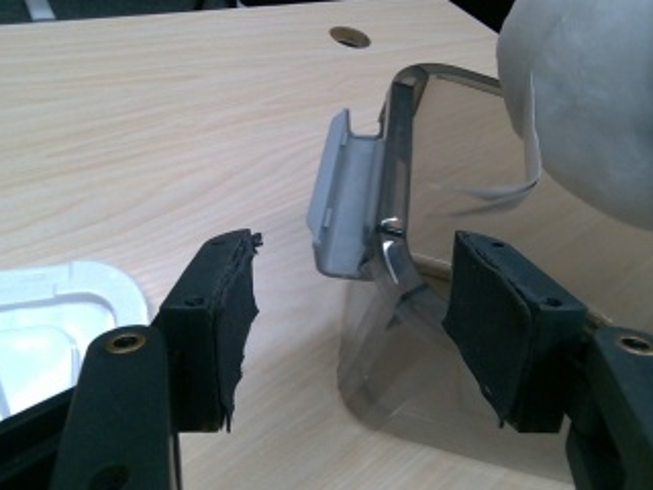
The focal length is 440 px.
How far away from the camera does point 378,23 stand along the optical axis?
564mm

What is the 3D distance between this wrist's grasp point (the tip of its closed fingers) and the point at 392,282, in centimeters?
1.5

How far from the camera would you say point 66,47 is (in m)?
0.379

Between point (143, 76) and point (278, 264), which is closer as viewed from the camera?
point (278, 264)

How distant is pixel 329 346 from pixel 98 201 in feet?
0.574

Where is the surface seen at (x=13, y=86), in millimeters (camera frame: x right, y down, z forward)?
(-241, -122, 333)

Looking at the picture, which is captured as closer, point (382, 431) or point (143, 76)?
point (382, 431)

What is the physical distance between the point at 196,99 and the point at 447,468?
0.331 meters

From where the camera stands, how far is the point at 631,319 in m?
0.331

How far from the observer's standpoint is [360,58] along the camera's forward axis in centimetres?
49.2

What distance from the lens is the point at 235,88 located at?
399 millimetres

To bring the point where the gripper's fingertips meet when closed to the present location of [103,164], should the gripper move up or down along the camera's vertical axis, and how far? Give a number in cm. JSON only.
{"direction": "up", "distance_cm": 6.4}

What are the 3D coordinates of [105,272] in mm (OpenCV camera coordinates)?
(-122, 15, 240)

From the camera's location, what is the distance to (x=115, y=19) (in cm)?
42.6

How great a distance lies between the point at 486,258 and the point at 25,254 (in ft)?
0.849

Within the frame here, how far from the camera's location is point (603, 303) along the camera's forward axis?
1.097ft

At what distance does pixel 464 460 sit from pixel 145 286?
7.84 inches

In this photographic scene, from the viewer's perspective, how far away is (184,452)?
20.5 centimetres

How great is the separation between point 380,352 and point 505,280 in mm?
107

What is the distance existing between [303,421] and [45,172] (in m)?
0.231

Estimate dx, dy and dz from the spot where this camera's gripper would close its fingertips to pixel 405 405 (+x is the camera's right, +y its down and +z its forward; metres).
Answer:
(0.029, 0.065, 0.088)

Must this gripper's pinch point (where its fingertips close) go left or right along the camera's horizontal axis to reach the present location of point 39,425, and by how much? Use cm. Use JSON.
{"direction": "left", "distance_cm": 4.8}

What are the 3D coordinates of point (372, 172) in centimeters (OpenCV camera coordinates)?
(1.8, -2.9, 17.8)

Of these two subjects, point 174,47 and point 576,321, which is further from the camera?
point 174,47

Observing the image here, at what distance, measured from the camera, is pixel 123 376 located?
0.061 meters

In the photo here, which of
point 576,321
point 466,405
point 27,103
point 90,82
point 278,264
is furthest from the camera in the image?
point 90,82

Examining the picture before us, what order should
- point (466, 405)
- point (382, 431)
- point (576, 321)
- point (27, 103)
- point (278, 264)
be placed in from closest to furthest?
point (576, 321) < point (466, 405) < point (382, 431) < point (278, 264) < point (27, 103)
